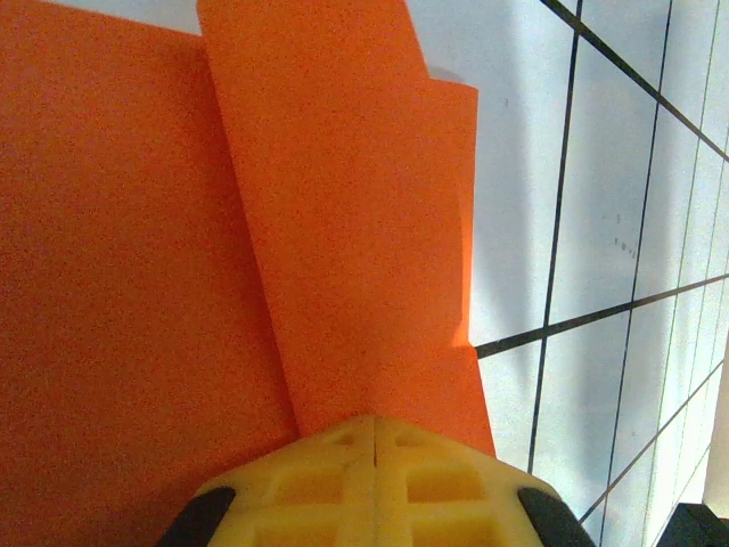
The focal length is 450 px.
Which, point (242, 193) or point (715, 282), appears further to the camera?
point (715, 282)

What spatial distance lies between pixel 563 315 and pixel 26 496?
0.520 ft

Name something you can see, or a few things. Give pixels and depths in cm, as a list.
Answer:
- paper (342, 229): 8.0 cm

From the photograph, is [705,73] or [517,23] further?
[705,73]

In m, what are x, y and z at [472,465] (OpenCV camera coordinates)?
(0.017, 0.030, 0.071)

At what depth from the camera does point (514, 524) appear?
2.22 inches

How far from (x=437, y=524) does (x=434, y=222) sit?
0.060m

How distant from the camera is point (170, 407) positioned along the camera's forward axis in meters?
0.066

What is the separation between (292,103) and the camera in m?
0.069

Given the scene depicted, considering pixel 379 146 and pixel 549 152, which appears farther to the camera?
pixel 549 152

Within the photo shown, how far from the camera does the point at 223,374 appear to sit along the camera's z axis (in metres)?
0.071

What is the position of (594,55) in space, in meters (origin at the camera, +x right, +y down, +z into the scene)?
(0.080, -0.076, 0.155)

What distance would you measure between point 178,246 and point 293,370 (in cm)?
2.8

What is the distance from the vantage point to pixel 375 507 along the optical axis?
0.060 m

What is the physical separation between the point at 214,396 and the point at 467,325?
0.217 feet

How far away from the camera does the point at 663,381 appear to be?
11.79 inches

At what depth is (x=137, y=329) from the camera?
0.201 ft

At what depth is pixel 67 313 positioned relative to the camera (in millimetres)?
55
